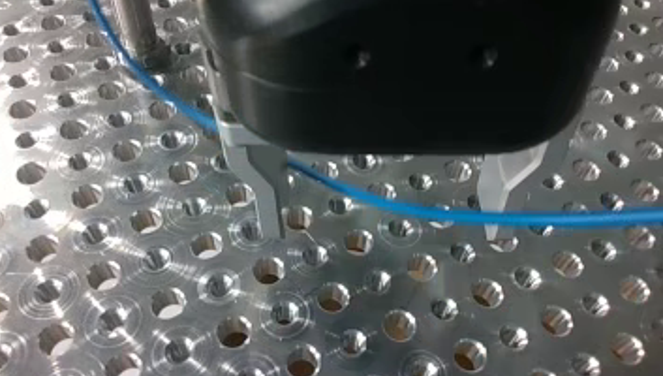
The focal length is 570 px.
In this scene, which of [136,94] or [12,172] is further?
[136,94]

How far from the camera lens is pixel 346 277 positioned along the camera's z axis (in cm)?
16.4

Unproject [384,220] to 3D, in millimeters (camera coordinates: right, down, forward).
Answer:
(16, 10, 176)

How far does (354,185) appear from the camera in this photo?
18.4 centimetres

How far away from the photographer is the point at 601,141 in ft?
0.663

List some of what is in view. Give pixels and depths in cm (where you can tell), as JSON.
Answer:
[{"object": "blue cable", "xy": [412, 207]}, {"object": "upright metal post", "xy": [132, 8], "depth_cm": 19.0}]

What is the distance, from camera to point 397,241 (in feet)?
0.566

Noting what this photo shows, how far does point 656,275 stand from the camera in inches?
6.74

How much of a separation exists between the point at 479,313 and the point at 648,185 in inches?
3.22

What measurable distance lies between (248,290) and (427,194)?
0.212 ft

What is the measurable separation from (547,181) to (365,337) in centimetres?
8.6

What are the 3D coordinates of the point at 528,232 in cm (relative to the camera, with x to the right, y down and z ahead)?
(6.2, 1.4, 17.7)

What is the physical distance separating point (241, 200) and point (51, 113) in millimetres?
72

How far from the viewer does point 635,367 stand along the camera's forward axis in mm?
153

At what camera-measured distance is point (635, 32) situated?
0.241 metres

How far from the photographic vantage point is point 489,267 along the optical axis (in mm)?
169

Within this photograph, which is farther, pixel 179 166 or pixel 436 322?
pixel 179 166

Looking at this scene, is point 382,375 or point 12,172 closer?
point 382,375
